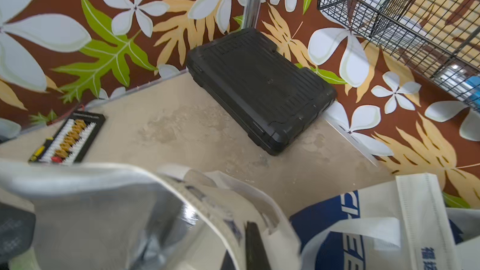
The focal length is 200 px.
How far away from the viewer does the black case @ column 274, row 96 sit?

51.6 cm

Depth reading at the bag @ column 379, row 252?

21.8 cm

